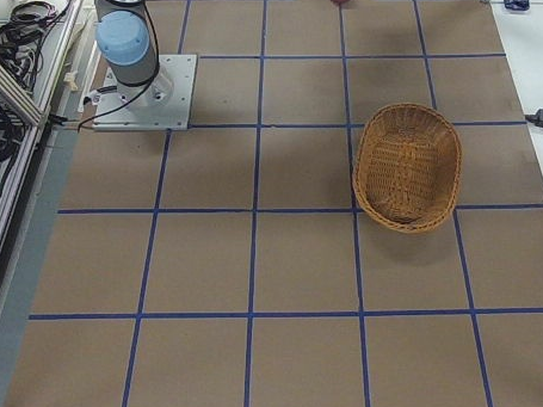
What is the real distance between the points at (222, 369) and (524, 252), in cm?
71.0
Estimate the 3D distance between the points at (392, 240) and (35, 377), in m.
0.80
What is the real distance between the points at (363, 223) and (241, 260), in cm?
29.6
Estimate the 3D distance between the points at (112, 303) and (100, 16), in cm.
66.8
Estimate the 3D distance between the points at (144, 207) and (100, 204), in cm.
10.9
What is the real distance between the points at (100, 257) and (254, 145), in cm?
44.7
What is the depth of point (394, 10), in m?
1.39
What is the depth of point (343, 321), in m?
0.94
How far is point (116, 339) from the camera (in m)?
0.92
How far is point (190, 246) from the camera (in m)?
1.02
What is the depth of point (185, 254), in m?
1.01
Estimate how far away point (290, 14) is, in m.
1.39
